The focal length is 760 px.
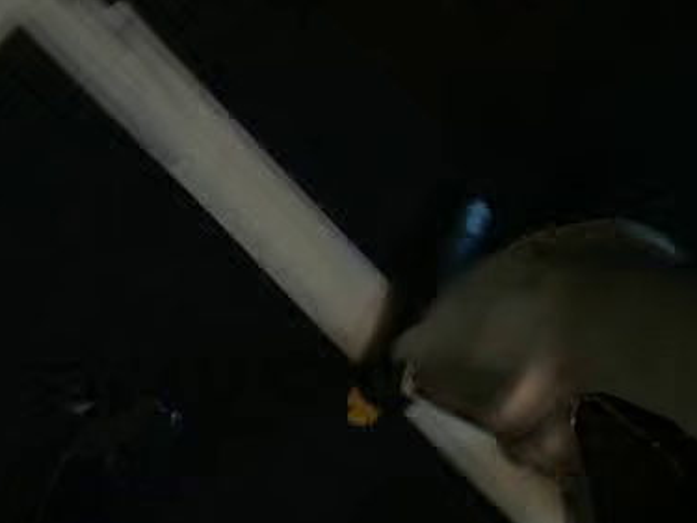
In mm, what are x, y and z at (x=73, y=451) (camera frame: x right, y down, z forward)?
(-33, 23, 89)

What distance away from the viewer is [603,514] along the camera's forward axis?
0.104 meters

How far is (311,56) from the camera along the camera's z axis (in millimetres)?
644

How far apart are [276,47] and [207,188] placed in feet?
0.433

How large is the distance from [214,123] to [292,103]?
0.071m

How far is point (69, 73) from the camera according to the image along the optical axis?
67.9cm

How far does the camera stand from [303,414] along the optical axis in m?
0.659

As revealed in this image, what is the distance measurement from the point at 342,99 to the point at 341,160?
50mm

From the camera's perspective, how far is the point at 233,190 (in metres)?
0.665

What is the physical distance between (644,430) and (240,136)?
0.588m

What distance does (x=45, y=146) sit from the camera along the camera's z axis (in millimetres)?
682

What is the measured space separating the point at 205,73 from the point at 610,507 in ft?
1.979

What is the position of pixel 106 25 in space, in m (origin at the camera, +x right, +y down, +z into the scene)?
(-0.209, -0.203, 0.669)

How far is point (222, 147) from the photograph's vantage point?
661mm

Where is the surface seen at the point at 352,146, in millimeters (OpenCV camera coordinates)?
(3, -95, 644)

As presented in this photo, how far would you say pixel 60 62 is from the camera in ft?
2.230

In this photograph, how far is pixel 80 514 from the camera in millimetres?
77

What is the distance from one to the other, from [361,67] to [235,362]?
0.890 feet
